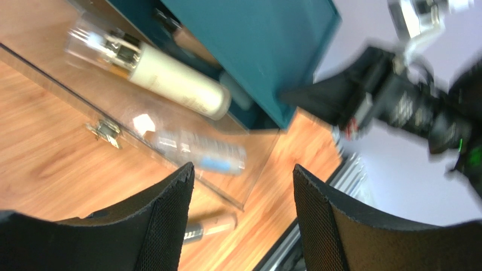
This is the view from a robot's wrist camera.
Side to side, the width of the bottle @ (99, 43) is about 4 centimetres.
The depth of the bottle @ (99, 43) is 24 centimetres.
